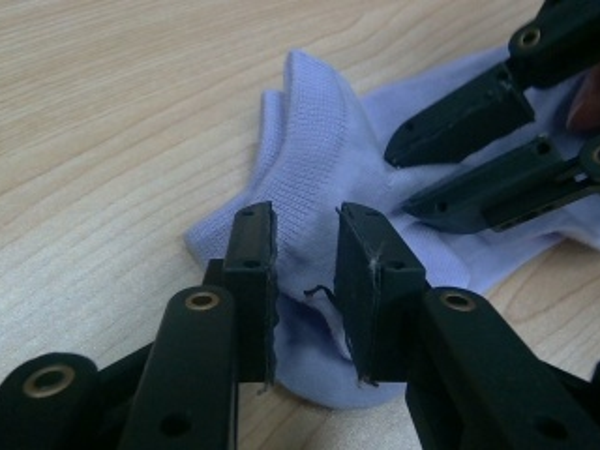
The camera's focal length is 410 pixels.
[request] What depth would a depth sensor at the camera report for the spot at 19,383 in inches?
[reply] 2.1 in
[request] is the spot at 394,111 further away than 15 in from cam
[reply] no
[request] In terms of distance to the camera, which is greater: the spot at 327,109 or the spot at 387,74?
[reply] the spot at 387,74
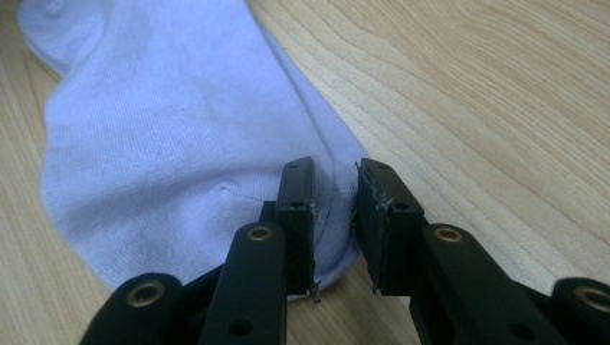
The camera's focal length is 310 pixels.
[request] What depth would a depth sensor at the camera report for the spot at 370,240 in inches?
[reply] 3.1 in
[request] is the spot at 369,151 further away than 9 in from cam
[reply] no
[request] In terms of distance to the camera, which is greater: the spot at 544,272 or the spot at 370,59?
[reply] the spot at 370,59
